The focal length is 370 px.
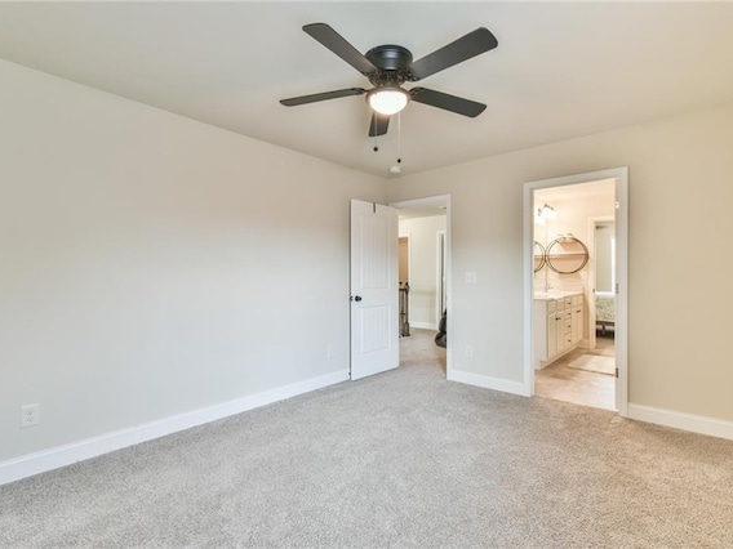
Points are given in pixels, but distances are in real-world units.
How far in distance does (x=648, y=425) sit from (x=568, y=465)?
113cm

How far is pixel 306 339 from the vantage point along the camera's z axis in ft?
12.3

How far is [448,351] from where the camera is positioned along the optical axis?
4175 millimetres

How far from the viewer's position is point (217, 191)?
305 cm

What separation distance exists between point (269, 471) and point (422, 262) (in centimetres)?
614

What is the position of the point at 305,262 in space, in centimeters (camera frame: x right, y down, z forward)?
(-63, -13, 375)

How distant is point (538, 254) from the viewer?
621 centimetres

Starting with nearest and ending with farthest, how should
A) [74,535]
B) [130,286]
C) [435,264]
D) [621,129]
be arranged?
[74,535] → [130,286] → [621,129] → [435,264]

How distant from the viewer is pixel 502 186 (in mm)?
3782

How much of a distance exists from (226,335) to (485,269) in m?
2.65

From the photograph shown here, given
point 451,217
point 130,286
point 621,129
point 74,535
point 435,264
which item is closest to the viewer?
point 74,535

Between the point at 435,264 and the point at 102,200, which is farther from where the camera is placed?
the point at 435,264

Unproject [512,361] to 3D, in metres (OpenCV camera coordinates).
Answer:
(1.48, 0.88, 3.71)

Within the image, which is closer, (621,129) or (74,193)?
(74,193)

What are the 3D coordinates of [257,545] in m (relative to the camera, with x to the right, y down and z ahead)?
(-0.49, 1.21, 1.63)

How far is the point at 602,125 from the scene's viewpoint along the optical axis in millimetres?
3036

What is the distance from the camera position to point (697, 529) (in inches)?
68.0

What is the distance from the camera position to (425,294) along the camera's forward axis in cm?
790

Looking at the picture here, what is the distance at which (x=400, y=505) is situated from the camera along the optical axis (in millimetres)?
1903

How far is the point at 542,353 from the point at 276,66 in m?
4.20

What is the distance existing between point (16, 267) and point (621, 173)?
14.3 ft

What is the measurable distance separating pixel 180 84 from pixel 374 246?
2.59 meters

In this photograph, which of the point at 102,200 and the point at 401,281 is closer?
the point at 102,200
